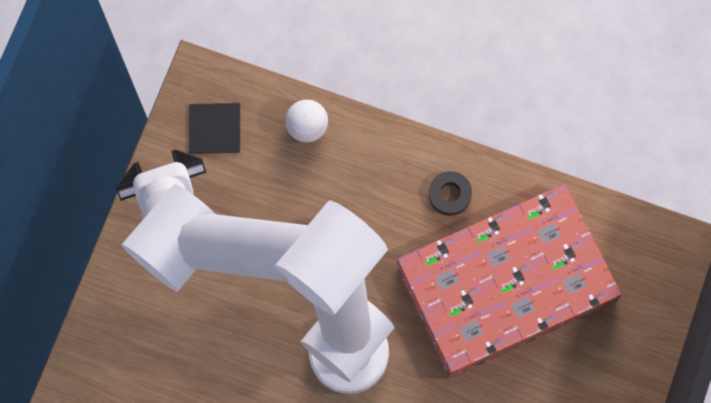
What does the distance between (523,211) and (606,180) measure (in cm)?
94.5

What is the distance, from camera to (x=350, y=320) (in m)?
2.215

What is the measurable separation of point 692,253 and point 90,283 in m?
0.932

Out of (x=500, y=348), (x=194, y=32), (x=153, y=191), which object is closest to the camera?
(x=153, y=191)

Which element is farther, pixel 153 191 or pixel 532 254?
pixel 532 254

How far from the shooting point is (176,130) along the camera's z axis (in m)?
2.713

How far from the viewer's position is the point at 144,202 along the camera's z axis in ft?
7.385

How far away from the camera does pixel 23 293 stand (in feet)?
9.555

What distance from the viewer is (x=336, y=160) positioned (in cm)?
269.8

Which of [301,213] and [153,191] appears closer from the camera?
[153,191]

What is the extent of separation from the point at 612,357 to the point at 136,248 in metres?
0.855

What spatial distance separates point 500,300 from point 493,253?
7.2 centimetres

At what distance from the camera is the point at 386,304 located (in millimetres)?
2639

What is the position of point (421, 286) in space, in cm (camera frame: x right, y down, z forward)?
(9.9, 12.8, 258.6)

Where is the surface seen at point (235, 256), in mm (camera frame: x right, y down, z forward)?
(-144, 66, 2059)

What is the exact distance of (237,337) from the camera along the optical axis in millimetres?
2628

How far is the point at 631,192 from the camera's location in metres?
3.515
